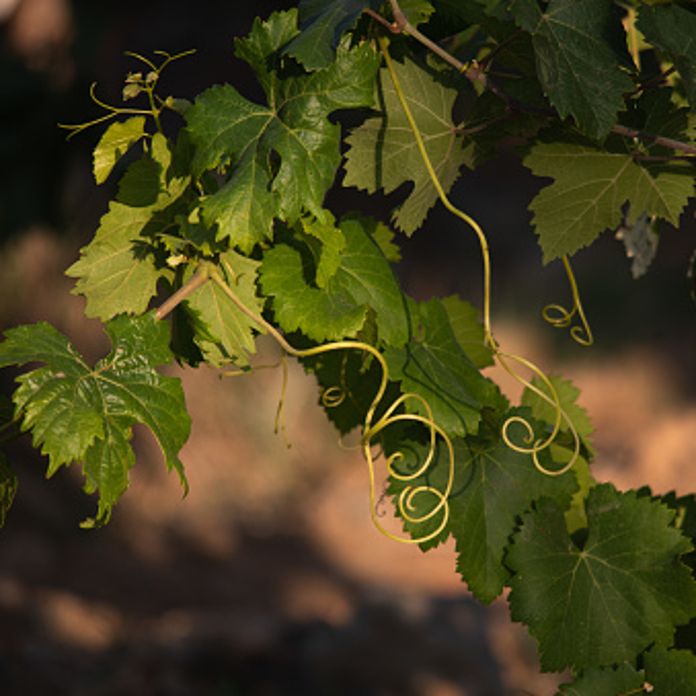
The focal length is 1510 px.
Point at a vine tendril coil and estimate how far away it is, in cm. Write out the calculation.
Pixel: (485, 304)
Edges: (382, 37), (559, 473)
Apparent size = √((559 - 382)² + (473 - 37)²) = 471 px
True size ≈ 25.0 cm
Depth = focal length × true size / apparent size = 1510 × 25.0 / 471 = 80.1 cm
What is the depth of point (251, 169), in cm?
66.4
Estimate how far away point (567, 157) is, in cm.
75.7
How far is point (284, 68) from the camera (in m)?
0.68
